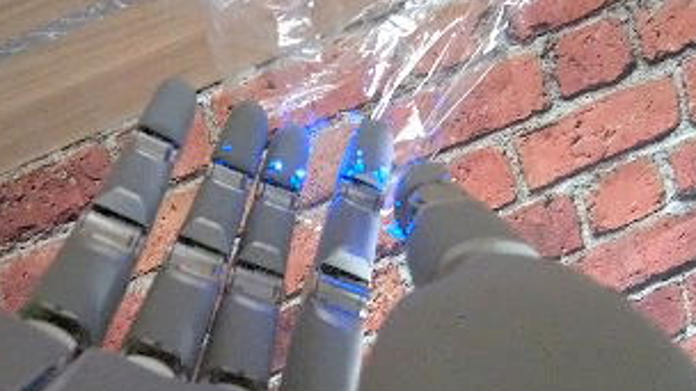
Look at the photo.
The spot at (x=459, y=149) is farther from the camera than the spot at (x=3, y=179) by 0.101 metres.
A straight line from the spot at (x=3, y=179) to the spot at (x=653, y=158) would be 0.662 metres long.
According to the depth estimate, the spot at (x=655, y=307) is 0.609 metres from the camera.
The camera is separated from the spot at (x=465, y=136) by 0.549 metres.
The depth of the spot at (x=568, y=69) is 0.574 metres.
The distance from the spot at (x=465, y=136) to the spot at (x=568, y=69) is 0.123 metres.
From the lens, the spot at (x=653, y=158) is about 0.601 metres away.
